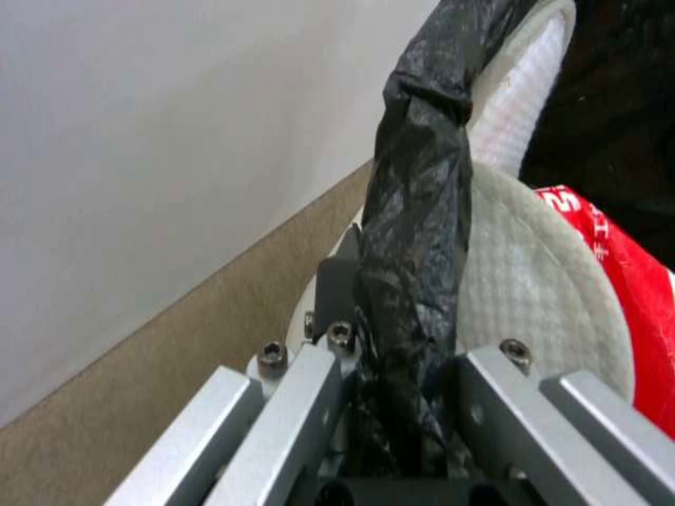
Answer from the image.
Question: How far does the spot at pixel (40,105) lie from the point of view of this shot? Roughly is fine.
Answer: 274 mm.

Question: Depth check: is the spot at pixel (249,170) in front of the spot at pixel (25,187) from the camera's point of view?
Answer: No.

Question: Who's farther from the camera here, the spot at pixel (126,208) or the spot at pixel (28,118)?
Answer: The spot at pixel (126,208).

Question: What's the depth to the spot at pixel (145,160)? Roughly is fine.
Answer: 355 mm.

